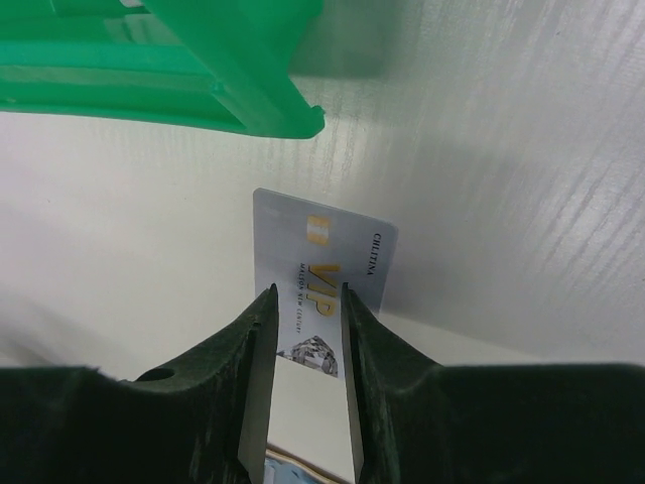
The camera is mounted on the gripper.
(1) How far away does the VIP card located at <323, 251> sit from the point where this was shot (millimeters)?
Solution: 146 mm
(2) 200 mm: is point <602, 152> farther than that from the camera?
Solution: No
(3) At what distance from the camera does point <473, 186> appear (millimeters)?
Solution: 113 mm
